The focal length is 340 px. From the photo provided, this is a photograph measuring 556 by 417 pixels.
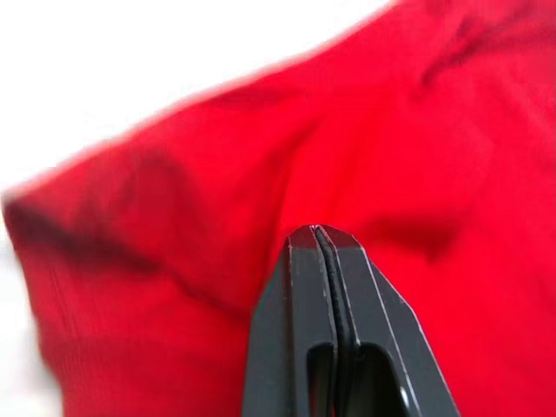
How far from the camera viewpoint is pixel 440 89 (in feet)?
0.45

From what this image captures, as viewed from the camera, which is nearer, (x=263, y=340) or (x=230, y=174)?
(x=263, y=340)

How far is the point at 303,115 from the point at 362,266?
69 millimetres

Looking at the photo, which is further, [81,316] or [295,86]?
[295,86]

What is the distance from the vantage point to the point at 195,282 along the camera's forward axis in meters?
0.10

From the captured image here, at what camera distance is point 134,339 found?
89 mm

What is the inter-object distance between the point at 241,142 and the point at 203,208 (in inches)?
1.04

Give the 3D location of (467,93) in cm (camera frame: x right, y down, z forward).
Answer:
(7.8, -4.7, 13.9)

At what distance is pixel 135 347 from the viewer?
8.8cm

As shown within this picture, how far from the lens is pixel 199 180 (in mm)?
104

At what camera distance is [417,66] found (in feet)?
0.47

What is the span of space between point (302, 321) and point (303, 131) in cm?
7.5

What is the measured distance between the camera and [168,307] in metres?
0.09

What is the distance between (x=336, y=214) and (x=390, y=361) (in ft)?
0.18

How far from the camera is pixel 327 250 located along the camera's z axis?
0.07 m

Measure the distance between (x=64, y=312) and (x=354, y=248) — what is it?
3.09 inches

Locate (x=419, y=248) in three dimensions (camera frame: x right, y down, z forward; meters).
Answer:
(0.042, 0.012, 0.103)

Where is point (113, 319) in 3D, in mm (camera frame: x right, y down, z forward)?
(-44, 30, 91)

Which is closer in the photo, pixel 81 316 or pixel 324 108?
pixel 81 316

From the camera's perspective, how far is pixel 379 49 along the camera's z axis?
0.473 ft

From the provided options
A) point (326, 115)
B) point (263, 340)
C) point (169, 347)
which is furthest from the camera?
point (326, 115)

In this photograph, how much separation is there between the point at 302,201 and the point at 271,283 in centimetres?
4.4

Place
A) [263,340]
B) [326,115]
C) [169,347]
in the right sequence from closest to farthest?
[263,340] → [169,347] → [326,115]
